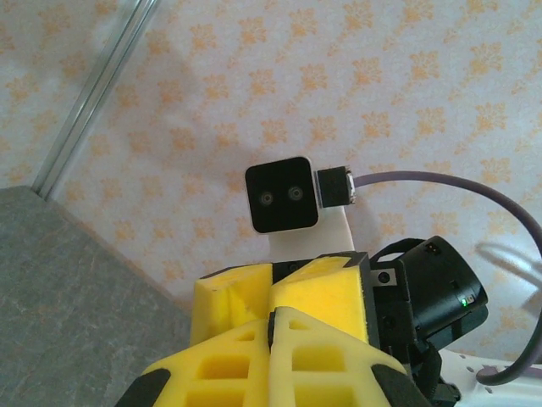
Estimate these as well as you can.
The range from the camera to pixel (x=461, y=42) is 55.4 cm.
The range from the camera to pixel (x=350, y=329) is 11.0 cm.
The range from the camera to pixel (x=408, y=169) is 60.9 cm.
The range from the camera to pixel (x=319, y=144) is 63.1 cm.
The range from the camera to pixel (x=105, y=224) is 74.4 cm.
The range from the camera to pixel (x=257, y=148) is 65.5 cm.
